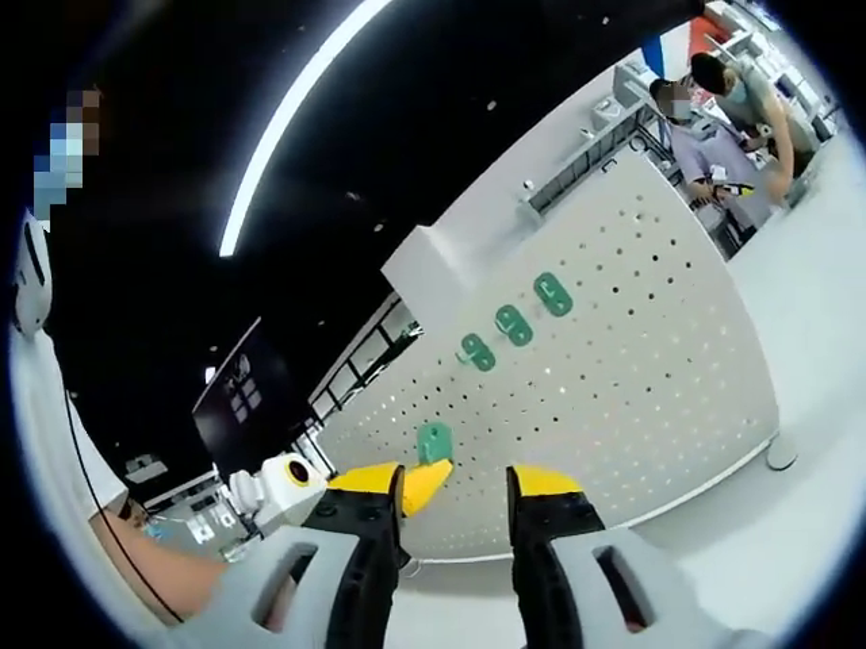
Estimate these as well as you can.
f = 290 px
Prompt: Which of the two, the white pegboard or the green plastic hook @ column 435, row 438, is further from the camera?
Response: the white pegboard

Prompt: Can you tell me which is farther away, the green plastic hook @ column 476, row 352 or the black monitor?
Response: the black monitor

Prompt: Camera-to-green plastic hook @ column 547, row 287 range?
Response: 26.5 cm

